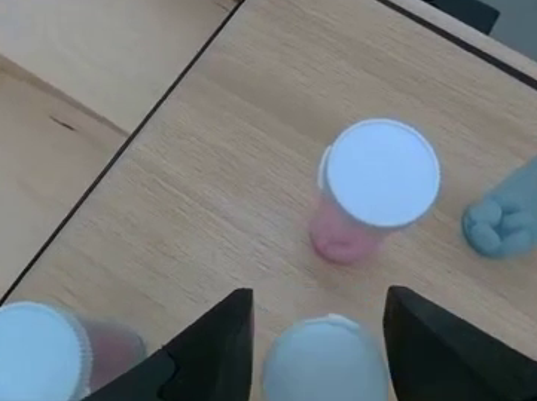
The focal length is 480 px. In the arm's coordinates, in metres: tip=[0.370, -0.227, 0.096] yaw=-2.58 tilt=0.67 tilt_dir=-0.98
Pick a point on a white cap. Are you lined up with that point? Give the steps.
White cap: at (323, 366)
Going straight down, the gripper lands at: (323, 310)
Gap right in the image ≈ -0.001 m
Gap up in the image ≈ -0.013 m
Image right, in the arm's axes = (cos(yaw), sin(yaw)) = (cos(-2.58), sin(-2.58)) = (-0.846, -0.533)
Image up, in the arm's axes = (-sin(yaw), cos(yaw)) = (0.533, -0.846)
Move = gap right · image right + gap up · image up = -0.001 · (-0.846, -0.533) + (-0.013) · (0.533, -0.846) = (-0.006, 0.012) m
Target = tip + move = (0.370, -0.227) + (-0.006, 0.012) = (0.364, -0.215) m
Distance to move = √((-0.006)² + 0.012²) = 0.013 m
Lined up (within 0.02 m)? 0.013 < 0.02, so yes
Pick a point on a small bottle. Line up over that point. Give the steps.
Small bottle: at (380, 171)
Going straight down, the gripper lands at: (323, 310)
Gap right in the image ≈ 0.013 m
Gap up in the image ≈ 0.030 m
Image right, in the arm's axes = (cos(yaw), sin(yaw)) = (cos(-2.58), sin(-2.58)) = (-0.846, -0.533)
Image up, in the arm's axes = (-sin(yaw), cos(yaw)) = (0.533, -0.846)
Move = gap right · image right + gap up · image up = 0.013 · (-0.846, -0.533) + 0.030 · (0.533, -0.846) = (0.005, -0.032) m
Target = tip + move = (0.370, -0.227) + (0.005, -0.032) = (0.375, -0.259) m
Distance to move = √(0.005² + (-0.032)²) = 0.032 m
Already lined up (within 0.02 m)? 0.032 ≥ 0.02, so no
